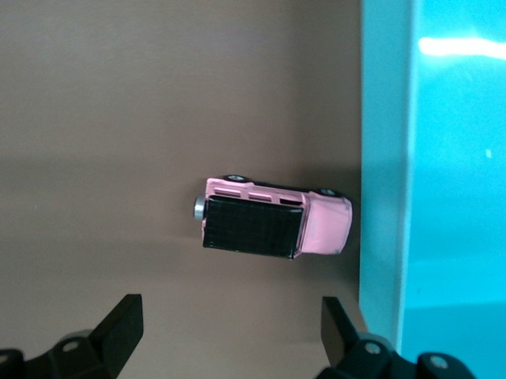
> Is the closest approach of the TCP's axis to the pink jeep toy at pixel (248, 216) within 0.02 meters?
No.
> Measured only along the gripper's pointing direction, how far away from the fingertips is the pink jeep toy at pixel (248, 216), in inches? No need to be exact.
3
